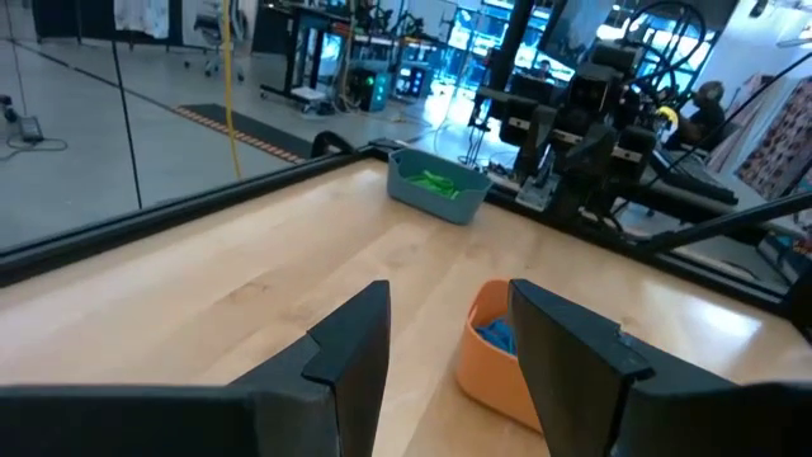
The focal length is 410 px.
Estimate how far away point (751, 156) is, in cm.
326.9
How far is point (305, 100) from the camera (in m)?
4.24
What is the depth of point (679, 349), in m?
0.46
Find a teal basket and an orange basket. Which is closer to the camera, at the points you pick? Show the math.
Teal basket: pixel (410, 163), depth: about 68.0 cm
Orange basket: pixel (489, 373), depth: about 29.8 cm
Depths: 29.8 < 68.0
Closer to the camera: orange basket
